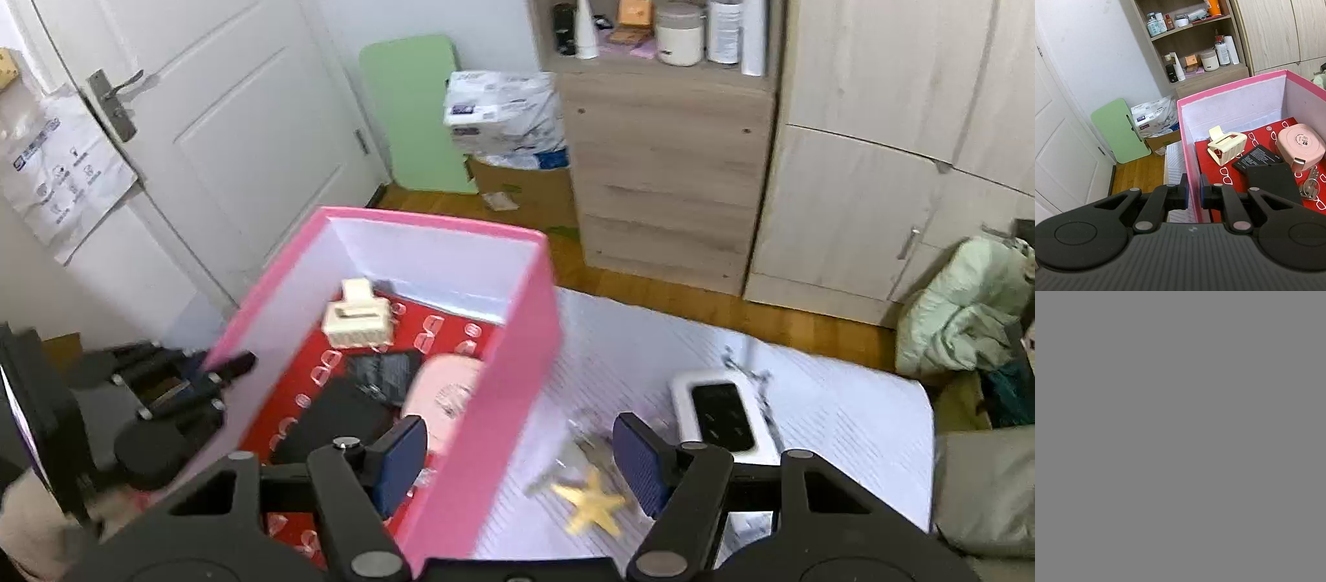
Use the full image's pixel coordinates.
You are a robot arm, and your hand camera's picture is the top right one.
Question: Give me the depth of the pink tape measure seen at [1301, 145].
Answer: 19.4 centimeters.

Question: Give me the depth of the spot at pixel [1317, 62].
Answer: 77.8 centimeters.

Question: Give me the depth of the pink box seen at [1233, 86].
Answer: 24.6 centimeters.

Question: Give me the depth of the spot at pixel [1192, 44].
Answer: 101.8 centimeters.

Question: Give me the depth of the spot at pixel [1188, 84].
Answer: 92.3 centimeters.

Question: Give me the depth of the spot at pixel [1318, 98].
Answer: 17.4 centimeters.

